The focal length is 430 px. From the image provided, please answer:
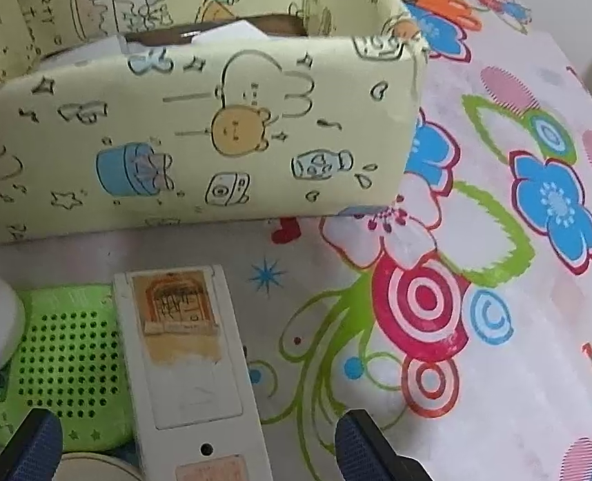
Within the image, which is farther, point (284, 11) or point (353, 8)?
point (284, 11)

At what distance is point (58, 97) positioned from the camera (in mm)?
109

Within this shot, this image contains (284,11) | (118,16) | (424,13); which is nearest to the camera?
(118,16)

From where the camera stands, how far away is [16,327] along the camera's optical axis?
0.141m

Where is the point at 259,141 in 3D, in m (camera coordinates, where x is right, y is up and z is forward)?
(-0.012, 0.034, 0.146)

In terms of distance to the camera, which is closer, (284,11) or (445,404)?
(445,404)

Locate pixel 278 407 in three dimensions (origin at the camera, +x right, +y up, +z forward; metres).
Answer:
(-0.005, -0.066, 0.160)

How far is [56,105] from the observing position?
111 millimetres

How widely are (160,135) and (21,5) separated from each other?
0.172m

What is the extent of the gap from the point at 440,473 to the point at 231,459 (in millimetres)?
92

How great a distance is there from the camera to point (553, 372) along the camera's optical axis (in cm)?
18.1

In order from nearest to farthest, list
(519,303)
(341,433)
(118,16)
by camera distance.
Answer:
(341,433) < (519,303) < (118,16)

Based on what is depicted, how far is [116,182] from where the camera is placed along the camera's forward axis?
0.495 feet

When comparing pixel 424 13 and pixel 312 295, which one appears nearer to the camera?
pixel 312 295

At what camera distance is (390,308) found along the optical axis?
186 millimetres

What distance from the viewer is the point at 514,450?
0.161m

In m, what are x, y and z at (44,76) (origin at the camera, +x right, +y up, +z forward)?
(-0.070, 0.051, 0.103)

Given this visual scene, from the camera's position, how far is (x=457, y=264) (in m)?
0.202

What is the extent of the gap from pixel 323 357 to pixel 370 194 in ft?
0.233

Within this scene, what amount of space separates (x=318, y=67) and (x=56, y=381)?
5.95 inches

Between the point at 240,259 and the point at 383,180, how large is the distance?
0.235 ft

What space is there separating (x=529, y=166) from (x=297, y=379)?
20.3cm

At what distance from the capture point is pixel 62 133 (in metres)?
0.122
